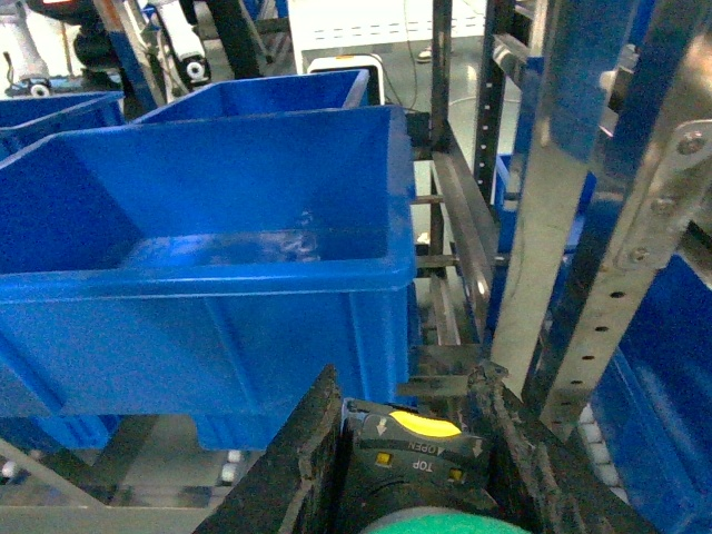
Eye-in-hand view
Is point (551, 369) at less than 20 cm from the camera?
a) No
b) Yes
a
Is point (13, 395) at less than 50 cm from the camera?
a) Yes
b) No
a
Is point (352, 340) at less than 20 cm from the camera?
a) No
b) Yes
a
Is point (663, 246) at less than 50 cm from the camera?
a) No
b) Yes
b
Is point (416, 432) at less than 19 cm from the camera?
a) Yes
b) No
a
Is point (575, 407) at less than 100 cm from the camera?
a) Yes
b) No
a
